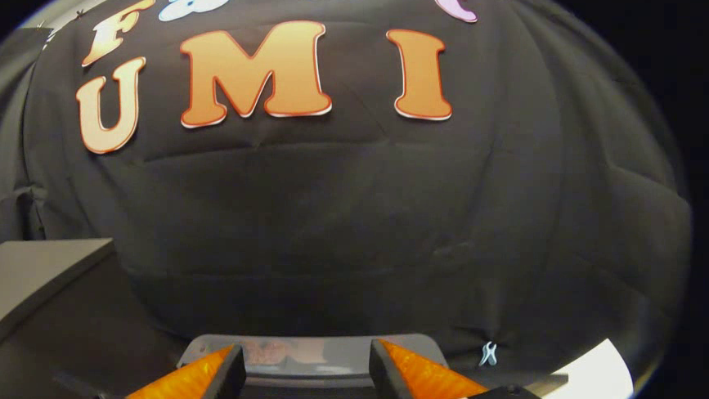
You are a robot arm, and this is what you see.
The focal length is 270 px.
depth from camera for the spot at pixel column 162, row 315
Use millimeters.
Maybe 675 millimeters.
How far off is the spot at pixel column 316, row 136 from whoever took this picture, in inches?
Roughly 25.0 inches.
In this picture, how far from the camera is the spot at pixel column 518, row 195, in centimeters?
That's 76.4 centimeters.
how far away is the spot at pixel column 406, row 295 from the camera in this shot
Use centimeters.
Around 78.1 centimeters.
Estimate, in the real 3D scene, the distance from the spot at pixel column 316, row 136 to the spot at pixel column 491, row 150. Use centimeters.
Around 50.5 centimeters.
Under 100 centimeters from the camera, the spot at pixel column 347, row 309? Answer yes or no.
Yes
